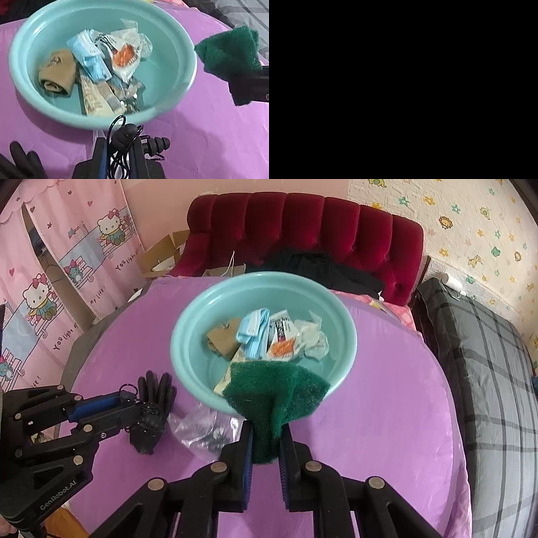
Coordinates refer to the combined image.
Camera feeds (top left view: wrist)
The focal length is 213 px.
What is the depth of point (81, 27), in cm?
38.9
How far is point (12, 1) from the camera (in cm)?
86.7
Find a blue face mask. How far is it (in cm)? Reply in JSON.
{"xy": [87, 54], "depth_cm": 29.9}
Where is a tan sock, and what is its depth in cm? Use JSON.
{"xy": [57, 73], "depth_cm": 30.6}
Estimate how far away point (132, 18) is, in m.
0.38
